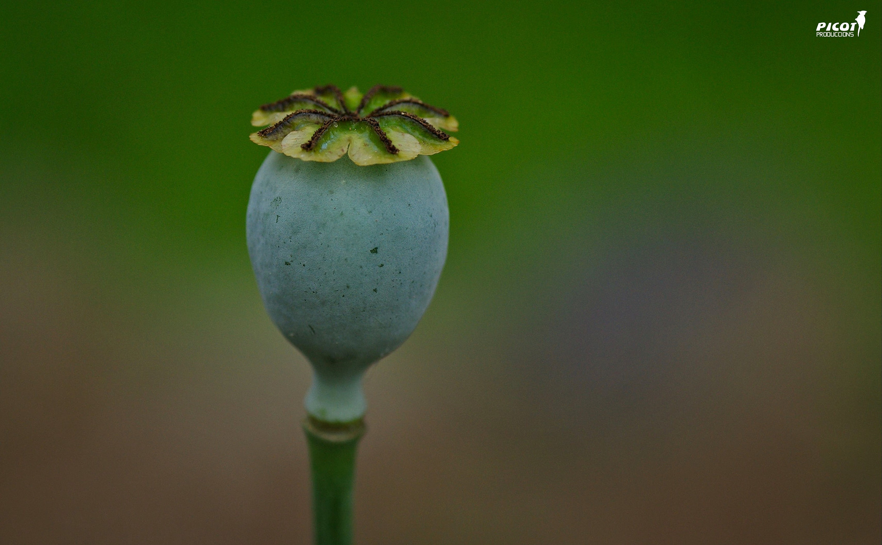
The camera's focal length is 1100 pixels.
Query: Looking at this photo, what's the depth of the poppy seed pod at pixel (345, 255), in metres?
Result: About 0.138m.
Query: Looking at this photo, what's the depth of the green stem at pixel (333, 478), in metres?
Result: About 0.166m.
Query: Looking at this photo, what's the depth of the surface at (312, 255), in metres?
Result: About 0.139m.
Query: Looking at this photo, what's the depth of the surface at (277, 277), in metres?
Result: About 0.143m.
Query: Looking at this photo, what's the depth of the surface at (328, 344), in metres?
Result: About 0.148m.
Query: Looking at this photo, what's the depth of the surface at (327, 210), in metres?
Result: About 0.137m.
